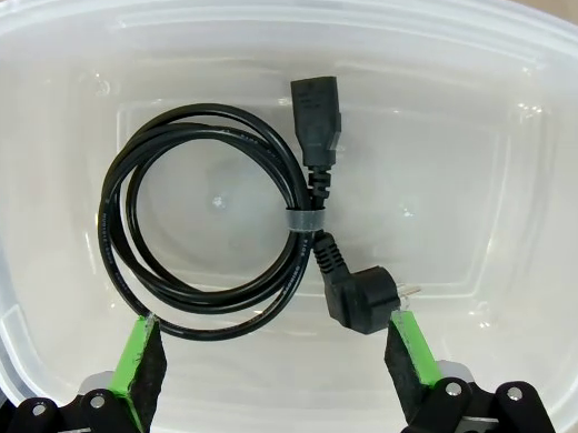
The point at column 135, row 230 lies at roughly 22.5 centimetres from the camera.
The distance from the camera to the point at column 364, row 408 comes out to 20.8 centimetres.
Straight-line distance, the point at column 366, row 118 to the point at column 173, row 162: 11.4 centimetres.
